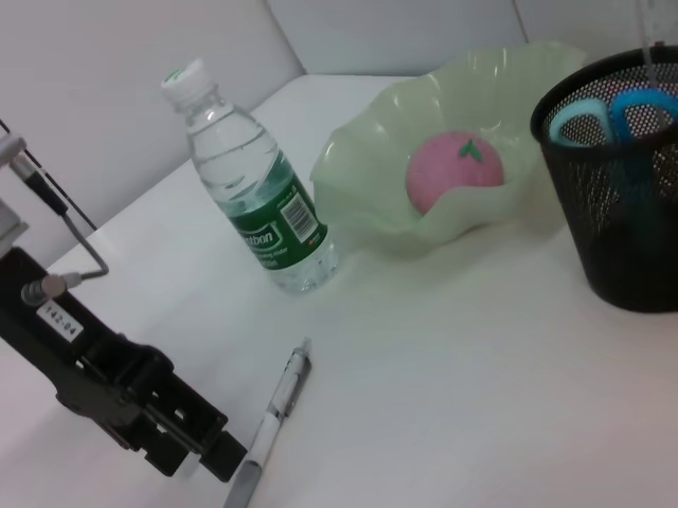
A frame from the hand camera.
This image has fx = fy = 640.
The bottle — how long is it?
A: 17.8 cm
B: 26.0 cm
C: 12.2 cm
Answer: A
Determine whether the bottle is wider than 3 cm.
A: No
B: Yes
Answer: B
Could you work out the distance between the silver pen at pixel (278, 397) and the bottle at pixel (260, 201)?
A: 6.3 cm
B: 13.2 cm
Answer: B
If I'm looking through this camera, how far away is the bottle?
A: 198.4 cm
B: 43.7 cm
C: 422.8 cm
D: 93.1 cm
Answer: B
What's the depth of the silver pen in this frame?
A: 39.6 cm
B: 57.3 cm
Answer: A
